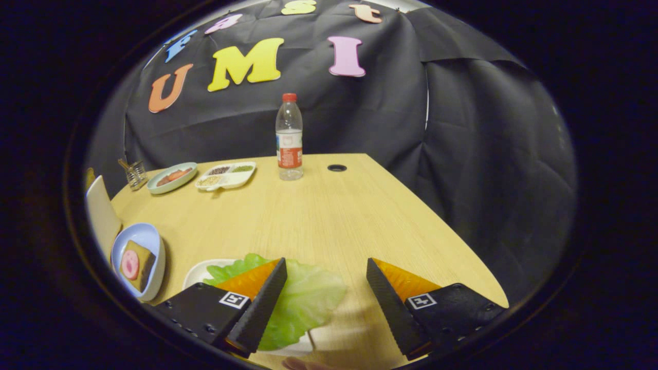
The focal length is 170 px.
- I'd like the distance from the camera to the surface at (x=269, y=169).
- 0.470 m.
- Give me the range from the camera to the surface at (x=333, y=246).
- 0.215 m.
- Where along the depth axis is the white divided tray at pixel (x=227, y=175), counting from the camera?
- 0.385 m.
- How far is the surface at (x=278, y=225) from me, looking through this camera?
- 0.250 m.
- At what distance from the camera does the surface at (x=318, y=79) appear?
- 0.567 m.
